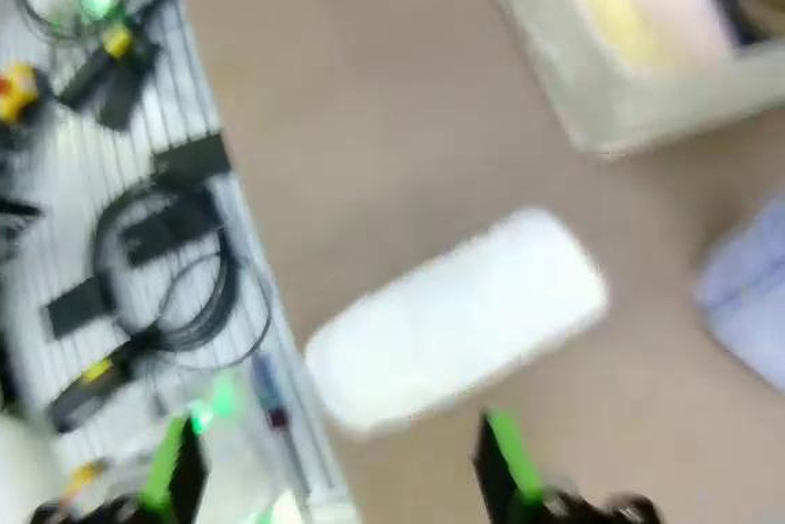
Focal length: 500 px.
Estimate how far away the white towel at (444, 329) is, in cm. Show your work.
Actual size ≈ 21.4 cm
Edges: (320, 399), (586, 251)
Apparent size = √((586 − 320)² + (399 − 251)²) = 304 px
Distance from the camera = focal length × actual size ÷ apparent size = 500 × 21.4 ÷ 304 = 35.2 cm
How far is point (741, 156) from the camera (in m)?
0.335
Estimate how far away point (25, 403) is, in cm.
66.4
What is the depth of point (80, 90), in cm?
65.4
